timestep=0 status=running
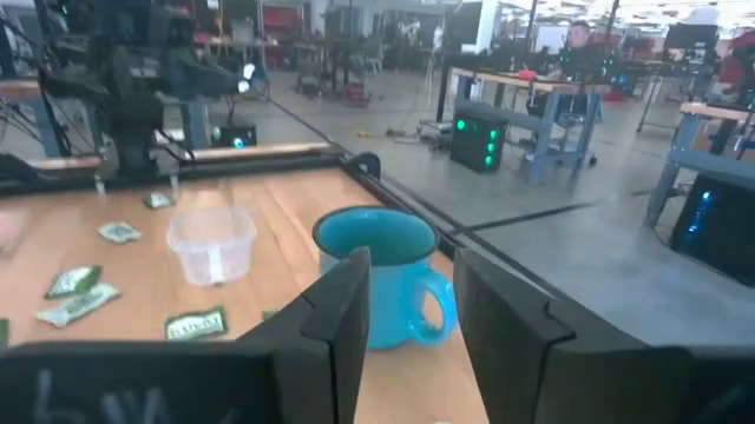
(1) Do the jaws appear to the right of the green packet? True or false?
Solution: True
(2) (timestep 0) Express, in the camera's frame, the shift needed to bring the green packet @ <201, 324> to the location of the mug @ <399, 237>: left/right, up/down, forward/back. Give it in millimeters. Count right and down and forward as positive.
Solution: (+185, -79, +29)
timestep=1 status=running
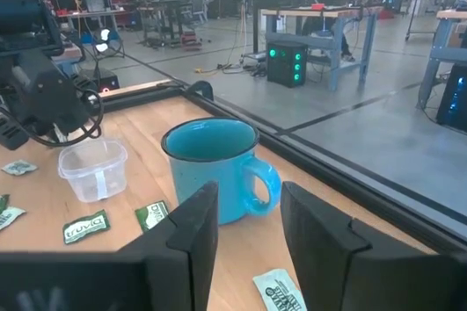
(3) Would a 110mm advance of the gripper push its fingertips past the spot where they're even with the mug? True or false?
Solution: False
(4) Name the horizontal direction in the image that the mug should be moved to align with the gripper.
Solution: right
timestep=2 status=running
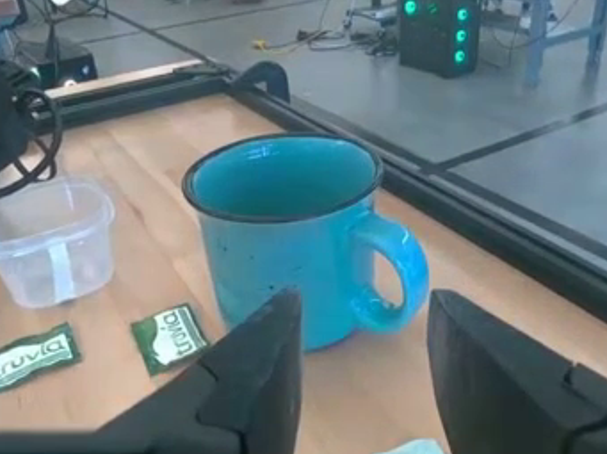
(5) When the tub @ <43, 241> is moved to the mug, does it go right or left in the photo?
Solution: right
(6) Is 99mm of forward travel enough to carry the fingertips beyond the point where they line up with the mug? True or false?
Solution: False
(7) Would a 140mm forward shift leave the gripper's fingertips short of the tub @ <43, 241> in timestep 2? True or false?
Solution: True
